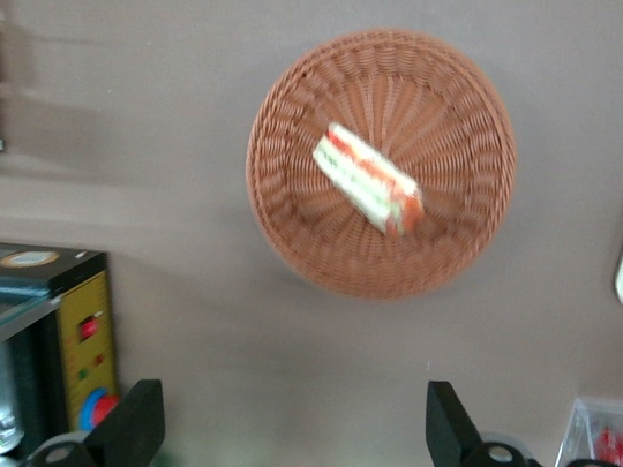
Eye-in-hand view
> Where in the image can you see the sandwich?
(x=366, y=179)
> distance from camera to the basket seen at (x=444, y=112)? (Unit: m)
0.503
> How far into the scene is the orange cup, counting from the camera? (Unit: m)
no orange cup in view
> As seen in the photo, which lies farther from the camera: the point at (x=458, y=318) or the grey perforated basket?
no grey perforated basket in this image
